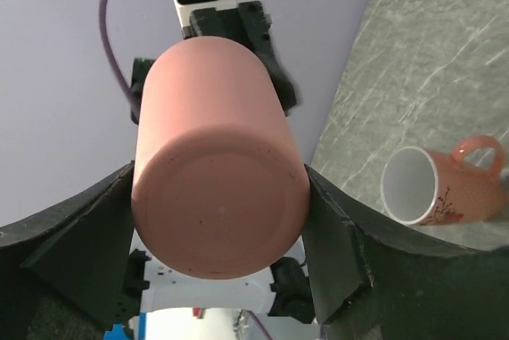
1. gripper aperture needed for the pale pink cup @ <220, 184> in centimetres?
5.5
